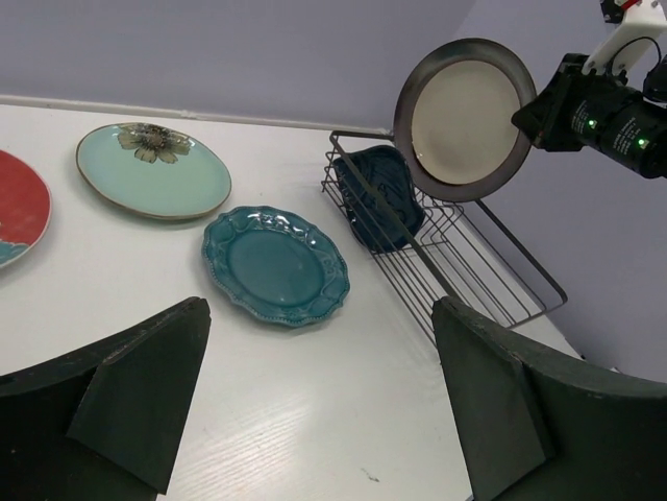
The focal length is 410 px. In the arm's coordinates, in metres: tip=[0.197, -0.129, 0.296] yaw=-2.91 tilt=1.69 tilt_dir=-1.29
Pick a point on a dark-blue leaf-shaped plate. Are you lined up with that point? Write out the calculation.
Dark-blue leaf-shaped plate: pixel (278, 268)
Going straight down, the gripper lands: below the image
Offset right in the image ~ 0.051 m
Offset up in the image ~ 0.292 m
Image right, in the arm's axes = (cos(yaw), sin(yaw)) = (cos(-2.91), sin(-2.91)) = (-0.973, -0.230)
Image up, in the arm's axes = (-sin(yaw), cos(yaw)) = (0.230, -0.973)
Move = offset right * image right + offset up * image up = 0.051 * (-0.973, -0.230) + 0.292 * (0.230, -0.973) = (0.018, -0.296) m
New position = tip + move = (0.197, -0.129) + (0.018, -0.296) = (0.215, -0.425) m
Distance to move = sqrt(0.018**2 + (-0.296)**2) = 0.297 m
Lined up (within 0.02 m)? 0.297 >= 0.02, so no
